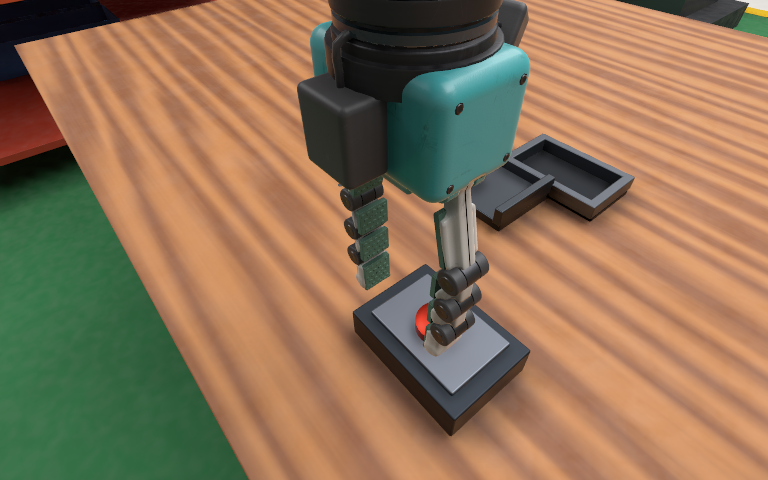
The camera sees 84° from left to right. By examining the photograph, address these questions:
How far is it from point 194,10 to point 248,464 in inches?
49.39

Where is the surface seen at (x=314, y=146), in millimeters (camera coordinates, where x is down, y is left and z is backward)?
(-38, 28, -175)

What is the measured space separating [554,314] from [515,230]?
0.131 metres

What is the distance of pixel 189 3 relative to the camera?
3343mm

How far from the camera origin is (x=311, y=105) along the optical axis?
160 millimetres

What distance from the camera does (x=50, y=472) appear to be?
1.183m

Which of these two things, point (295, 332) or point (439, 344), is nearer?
point (439, 344)

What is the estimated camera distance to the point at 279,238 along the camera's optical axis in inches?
21.58

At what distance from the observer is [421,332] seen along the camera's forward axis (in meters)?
0.385

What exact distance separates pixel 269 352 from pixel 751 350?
48.0 centimetres

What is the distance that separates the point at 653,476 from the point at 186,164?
69.0cm

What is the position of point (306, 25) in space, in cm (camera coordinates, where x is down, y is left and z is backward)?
(-55.1, 19.9, -110.0)

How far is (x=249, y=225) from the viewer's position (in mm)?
566

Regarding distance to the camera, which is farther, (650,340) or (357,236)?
(650,340)

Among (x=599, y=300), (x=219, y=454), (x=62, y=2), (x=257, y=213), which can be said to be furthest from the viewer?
(x=62, y=2)

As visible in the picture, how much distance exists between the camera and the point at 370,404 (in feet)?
1.287

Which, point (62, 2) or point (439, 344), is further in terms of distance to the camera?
point (62, 2)

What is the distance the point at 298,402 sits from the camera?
0.395 metres

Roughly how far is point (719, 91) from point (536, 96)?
1.137 ft

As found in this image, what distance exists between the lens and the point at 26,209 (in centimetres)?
198.6

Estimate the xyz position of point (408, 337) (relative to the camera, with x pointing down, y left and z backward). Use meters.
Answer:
(0.089, -0.022, -0.393)

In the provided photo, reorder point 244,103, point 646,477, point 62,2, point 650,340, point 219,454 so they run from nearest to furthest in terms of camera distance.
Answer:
1. point 646,477
2. point 650,340
3. point 244,103
4. point 219,454
5. point 62,2

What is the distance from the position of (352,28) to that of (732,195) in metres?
0.666
